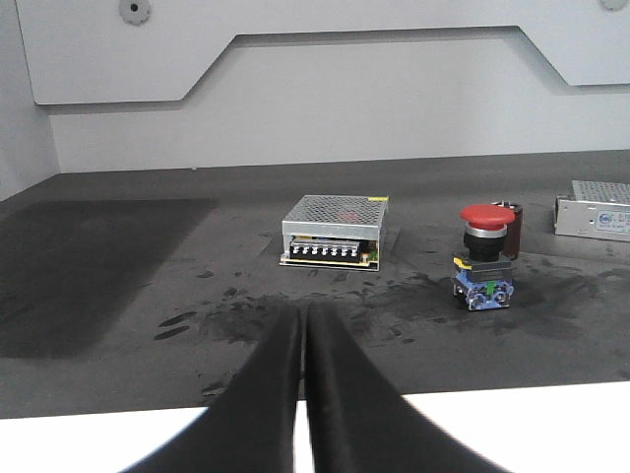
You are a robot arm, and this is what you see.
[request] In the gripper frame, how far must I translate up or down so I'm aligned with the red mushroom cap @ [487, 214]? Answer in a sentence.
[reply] Shift 63 mm down.
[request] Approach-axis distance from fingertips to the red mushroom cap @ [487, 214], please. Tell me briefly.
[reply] The red mushroom cap @ [487, 214]: 239 mm.
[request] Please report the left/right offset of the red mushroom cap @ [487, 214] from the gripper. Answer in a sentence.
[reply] That's 142 mm to the right.
